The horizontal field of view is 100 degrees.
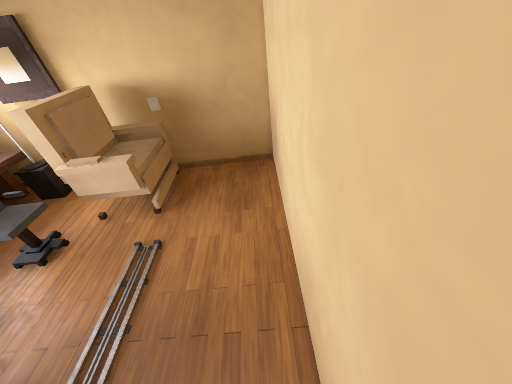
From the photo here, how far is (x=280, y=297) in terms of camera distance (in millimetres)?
1817

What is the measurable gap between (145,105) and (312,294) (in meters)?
3.284

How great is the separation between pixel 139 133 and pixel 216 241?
2089mm

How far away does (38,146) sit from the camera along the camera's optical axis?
2198 millimetres

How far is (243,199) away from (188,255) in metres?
1.009

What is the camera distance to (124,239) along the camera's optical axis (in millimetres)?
2550

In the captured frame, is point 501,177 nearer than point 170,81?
Yes

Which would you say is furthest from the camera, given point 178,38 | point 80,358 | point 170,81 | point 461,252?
point 170,81

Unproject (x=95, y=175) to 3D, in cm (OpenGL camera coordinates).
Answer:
(-176.7, 18.2, -234.5)

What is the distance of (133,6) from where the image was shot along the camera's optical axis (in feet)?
8.046

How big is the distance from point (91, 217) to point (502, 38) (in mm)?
3748

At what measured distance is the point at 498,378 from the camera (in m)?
0.225

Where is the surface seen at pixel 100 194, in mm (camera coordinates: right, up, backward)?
(-1922, -31, -2633)

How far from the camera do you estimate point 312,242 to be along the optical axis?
1.129m

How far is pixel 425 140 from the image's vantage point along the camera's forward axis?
288 mm

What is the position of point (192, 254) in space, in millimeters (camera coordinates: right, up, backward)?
(-676, -665, -2268)

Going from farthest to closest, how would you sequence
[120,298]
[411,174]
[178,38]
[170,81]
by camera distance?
[170,81] → [178,38] → [120,298] → [411,174]

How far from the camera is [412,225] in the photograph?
0.333 metres

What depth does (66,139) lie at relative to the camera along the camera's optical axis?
2.307 metres

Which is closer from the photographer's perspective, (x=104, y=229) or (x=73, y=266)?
(x=73, y=266)

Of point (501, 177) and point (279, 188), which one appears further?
point (279, 188)

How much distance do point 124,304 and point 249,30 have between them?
327.0 cm

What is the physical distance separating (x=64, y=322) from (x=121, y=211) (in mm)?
1432
